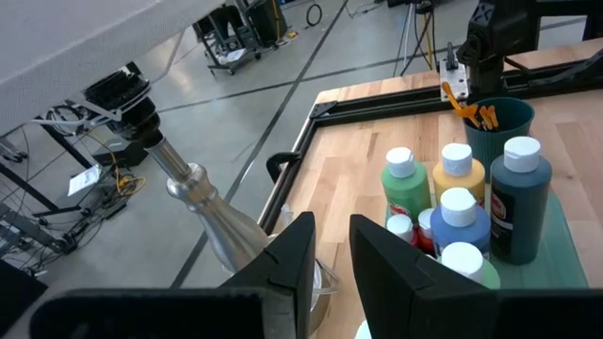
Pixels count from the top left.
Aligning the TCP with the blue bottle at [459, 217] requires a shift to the right.
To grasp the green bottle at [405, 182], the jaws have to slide right.
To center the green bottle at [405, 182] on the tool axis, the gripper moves 9.8 cm to the right and 6.7 cm down.
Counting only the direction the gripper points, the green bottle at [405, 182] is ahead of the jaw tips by 20.9 cm.
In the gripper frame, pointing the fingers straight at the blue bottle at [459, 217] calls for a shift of 11.9 cm to the right and 6.7 cm down.
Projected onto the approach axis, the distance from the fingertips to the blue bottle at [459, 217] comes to 13.1 cm.
